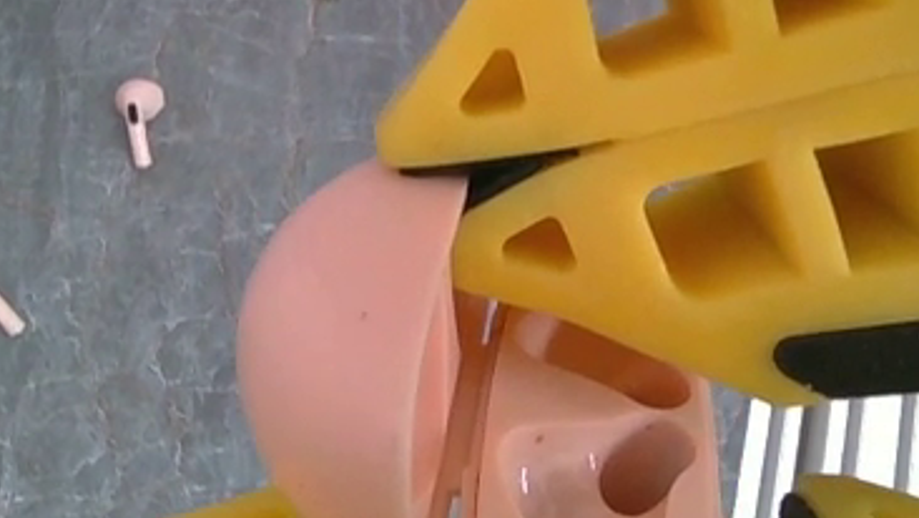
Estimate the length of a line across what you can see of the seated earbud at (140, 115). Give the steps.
Real size ≈ 3.2 cm
Opposite edges: (140, 79), (140, 167)
Apparent size = 167 − 79 = 88 px
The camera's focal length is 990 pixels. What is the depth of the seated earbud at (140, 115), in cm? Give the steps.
Depth = focal length × real size ÷ apparent size = 990 × 3.2 ÷ 88 = 36.0 cm
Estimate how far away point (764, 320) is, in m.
0.08
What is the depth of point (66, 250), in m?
0.34
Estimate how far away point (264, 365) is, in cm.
7.0
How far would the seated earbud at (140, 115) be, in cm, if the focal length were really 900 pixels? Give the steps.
Depth = focal length × real size ÷ apparent size = 900 × 3.2 ÷ 88 = 32.7 cm
